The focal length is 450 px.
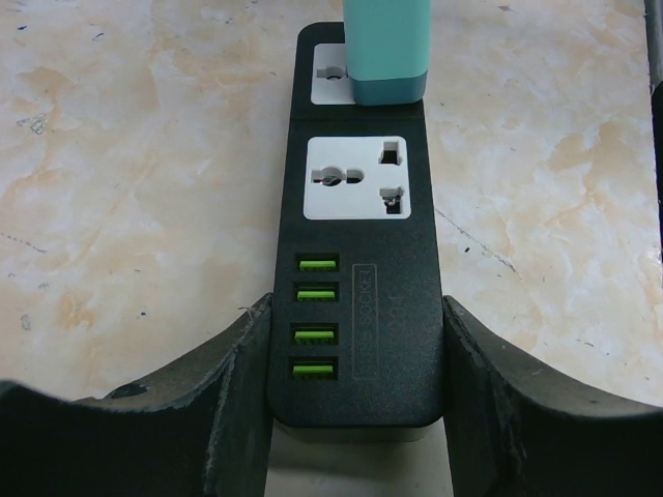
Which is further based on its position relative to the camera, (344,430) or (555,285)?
(555,285)

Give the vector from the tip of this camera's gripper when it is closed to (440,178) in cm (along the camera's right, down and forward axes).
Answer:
(3.8, -4.9, 4.2)

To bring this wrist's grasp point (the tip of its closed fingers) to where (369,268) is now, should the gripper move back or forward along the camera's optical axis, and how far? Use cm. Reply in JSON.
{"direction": "back", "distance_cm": 1.8}

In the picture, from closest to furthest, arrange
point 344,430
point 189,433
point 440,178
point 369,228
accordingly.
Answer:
point 189,433, point 344,430, point 369,228, point 440,178

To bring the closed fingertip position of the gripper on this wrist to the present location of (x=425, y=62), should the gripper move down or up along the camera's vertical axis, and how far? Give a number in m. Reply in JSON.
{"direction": "up", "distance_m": 0.081}

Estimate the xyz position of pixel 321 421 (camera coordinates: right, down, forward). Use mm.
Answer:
(-2, 43, 112)

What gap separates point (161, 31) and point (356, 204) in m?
0.15

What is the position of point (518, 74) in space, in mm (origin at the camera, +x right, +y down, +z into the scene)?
(97, -91, 226)

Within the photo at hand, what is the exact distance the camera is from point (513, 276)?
170mm

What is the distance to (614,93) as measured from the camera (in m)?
0.23

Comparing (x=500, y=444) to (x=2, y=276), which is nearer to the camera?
(x=500, y=444)

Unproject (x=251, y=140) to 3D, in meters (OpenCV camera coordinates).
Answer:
(-0.034, -0.046, 0.194)

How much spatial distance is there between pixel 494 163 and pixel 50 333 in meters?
0.18

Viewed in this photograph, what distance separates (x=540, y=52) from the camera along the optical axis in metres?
0.23

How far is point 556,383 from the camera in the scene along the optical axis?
0.08 metres

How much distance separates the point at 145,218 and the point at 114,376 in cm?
5.8

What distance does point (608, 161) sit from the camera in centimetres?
20.2

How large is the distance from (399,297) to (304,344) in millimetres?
29

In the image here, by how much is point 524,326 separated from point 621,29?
208 millimetres

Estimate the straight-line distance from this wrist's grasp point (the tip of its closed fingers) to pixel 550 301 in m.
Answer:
0.08

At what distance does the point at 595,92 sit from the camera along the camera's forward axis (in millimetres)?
224

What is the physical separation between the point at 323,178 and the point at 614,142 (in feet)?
0.51

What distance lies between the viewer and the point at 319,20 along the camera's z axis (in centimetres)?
23.4

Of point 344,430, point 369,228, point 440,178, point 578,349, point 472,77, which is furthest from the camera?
point 472,77

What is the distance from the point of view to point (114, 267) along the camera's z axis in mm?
163

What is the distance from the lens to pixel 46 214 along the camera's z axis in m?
0.17

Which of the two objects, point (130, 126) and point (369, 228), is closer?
point (369, 228)
